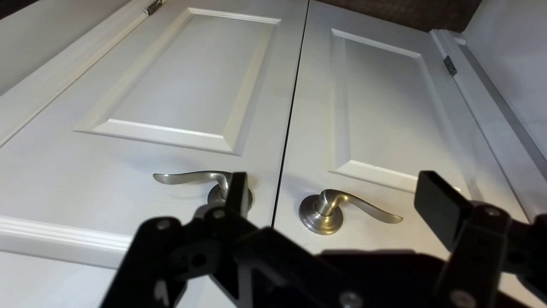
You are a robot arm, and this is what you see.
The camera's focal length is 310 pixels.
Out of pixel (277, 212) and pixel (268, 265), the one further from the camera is pixel (277, 212).
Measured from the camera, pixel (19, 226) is 41 cm away.
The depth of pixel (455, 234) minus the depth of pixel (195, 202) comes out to -33 cm.
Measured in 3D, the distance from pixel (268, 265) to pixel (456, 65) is 106 cm.
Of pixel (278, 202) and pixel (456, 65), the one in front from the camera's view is pixel (278, 202).
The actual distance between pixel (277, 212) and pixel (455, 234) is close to 34 cm.
